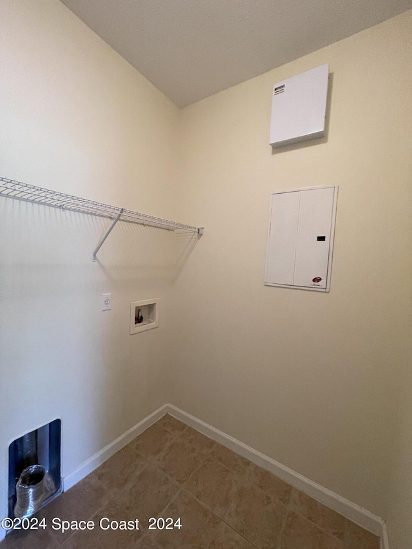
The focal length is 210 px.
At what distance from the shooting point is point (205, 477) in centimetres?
140

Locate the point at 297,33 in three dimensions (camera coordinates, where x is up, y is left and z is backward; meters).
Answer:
(1.32, -0.50, -1.16)

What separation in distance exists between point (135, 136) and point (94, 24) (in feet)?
1.76

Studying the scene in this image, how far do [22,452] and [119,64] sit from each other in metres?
2.35

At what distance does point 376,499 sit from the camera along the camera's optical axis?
3.74ft

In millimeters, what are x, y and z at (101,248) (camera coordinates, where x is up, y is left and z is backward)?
(165, 672, -1367)

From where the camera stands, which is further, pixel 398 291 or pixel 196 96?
pixel 196 96

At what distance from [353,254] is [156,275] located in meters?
1.37

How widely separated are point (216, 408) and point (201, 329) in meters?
0.63

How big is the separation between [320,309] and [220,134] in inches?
56.7

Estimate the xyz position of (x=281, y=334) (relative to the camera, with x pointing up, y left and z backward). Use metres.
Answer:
(-0.40, -0.50, -1.40)

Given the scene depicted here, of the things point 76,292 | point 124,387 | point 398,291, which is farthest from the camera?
point 124,387

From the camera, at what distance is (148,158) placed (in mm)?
1608

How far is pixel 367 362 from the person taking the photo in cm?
115

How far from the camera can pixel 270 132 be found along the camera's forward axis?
1.36 m

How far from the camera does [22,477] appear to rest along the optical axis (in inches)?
44.5

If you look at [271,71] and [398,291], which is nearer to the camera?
[398,291]

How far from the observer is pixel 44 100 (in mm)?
1069

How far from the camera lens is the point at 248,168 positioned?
4.93 feet

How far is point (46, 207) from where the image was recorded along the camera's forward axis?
1.11 m

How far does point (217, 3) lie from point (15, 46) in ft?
3.18

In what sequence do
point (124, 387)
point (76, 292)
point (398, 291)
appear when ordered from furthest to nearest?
point (124, 387) → point (76, 292) → point (398, 291)

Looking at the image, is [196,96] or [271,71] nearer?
[271,71]
